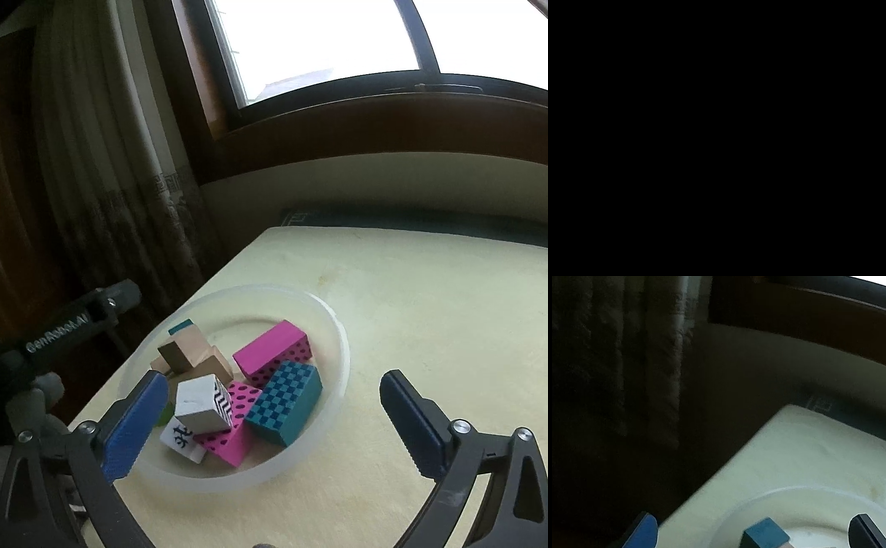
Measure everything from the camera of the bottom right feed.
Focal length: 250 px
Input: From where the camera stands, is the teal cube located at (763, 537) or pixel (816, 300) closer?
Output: teal cube located at (763, 537)
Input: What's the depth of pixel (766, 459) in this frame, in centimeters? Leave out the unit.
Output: 30.8
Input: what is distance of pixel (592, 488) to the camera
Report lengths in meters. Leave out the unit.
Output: 0.676
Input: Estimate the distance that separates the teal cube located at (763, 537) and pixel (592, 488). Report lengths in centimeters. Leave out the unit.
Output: 67.1
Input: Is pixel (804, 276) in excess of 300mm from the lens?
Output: Yes
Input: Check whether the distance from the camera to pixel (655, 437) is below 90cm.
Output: Yes
